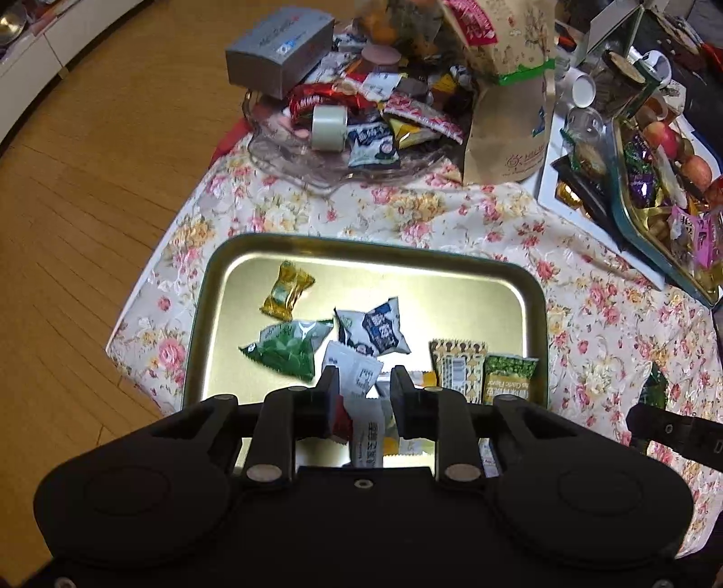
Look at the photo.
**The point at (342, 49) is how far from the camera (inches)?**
14

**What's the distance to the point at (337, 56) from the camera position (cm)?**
36

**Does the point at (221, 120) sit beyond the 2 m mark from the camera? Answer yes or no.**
No.

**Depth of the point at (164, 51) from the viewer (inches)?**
33

